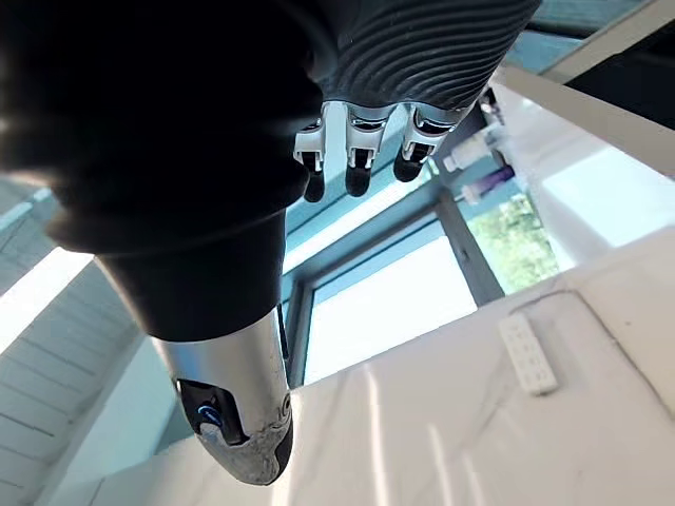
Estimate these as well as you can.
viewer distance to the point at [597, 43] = 61 centimeters
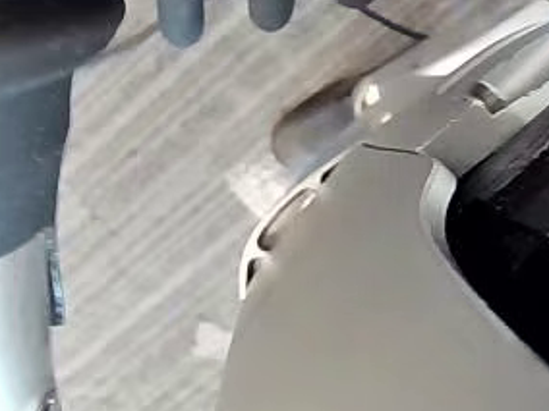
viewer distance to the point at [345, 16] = 58 centimeters
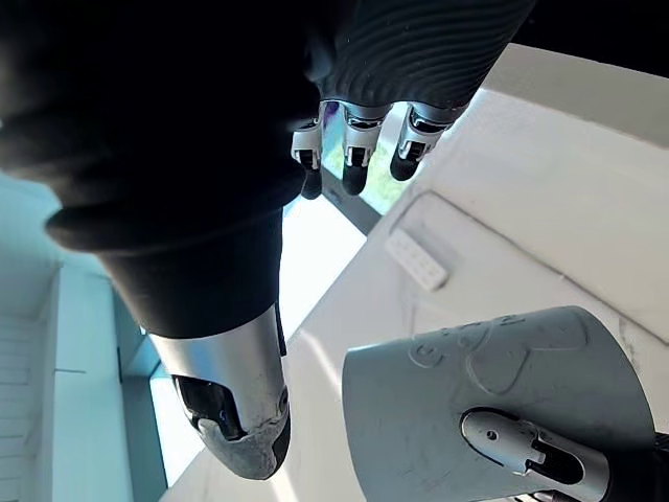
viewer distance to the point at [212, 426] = 8 centimeters
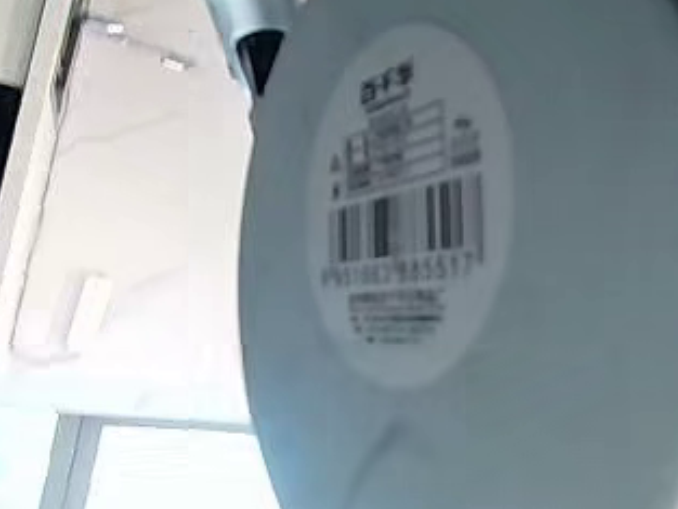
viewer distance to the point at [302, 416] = 10 centimeters
